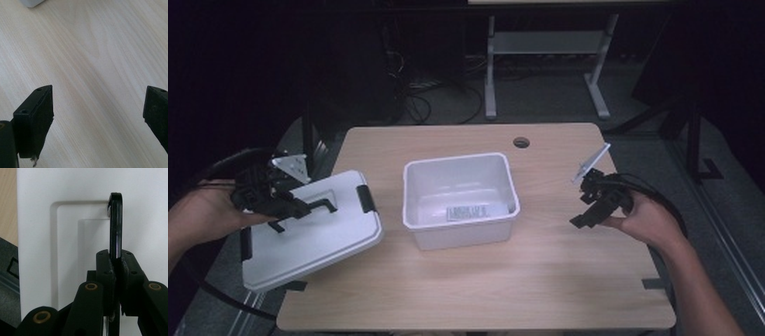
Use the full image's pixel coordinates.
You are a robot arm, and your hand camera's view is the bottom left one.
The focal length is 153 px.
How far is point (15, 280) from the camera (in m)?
1.129
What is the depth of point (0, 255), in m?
1.124
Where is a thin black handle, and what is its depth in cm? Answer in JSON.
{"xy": [115, 223], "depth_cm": 9.4}
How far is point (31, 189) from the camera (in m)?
0.170
